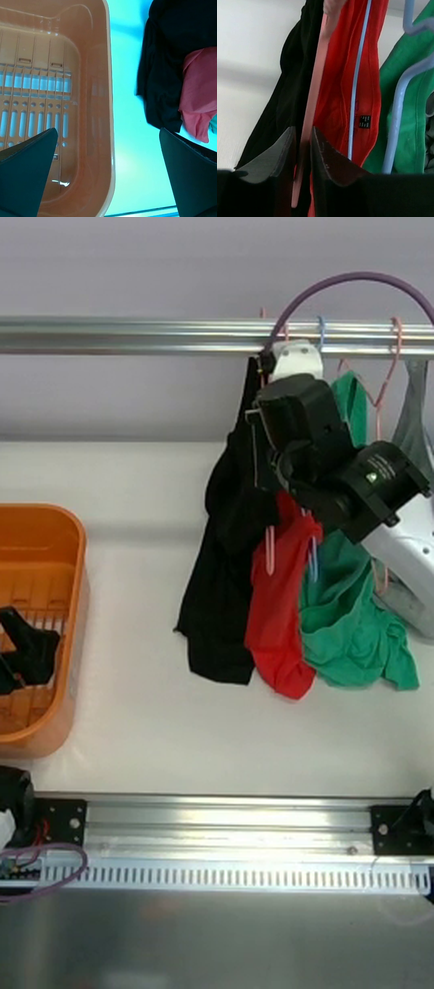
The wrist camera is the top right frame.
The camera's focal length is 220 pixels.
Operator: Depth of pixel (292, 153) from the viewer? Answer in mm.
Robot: Estimated at 114 mm.
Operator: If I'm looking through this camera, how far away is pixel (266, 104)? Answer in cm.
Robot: That's 49.3 cm.
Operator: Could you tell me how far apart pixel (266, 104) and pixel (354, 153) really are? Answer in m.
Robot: roughly 0.289 m
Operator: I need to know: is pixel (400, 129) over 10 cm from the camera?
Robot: Yes.
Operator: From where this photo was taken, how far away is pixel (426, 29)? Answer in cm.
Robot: 22.7 cm.
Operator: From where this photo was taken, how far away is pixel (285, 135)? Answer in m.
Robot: Pixel (285, 135) sits about 0.124 m away.
